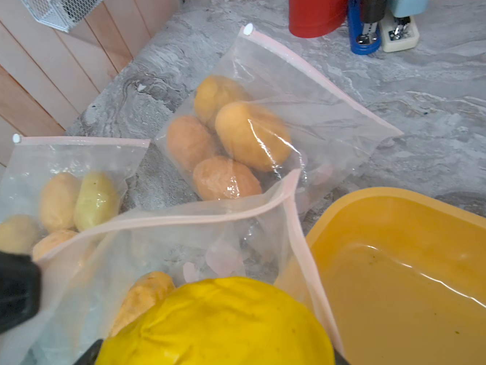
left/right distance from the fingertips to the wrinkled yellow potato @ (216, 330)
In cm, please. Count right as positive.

0.1

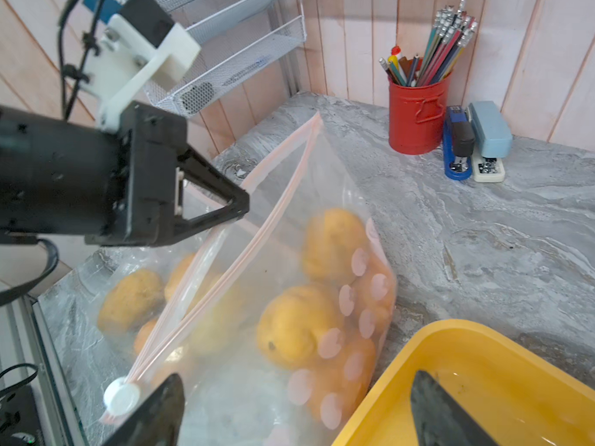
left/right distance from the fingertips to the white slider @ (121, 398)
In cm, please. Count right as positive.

-9.3

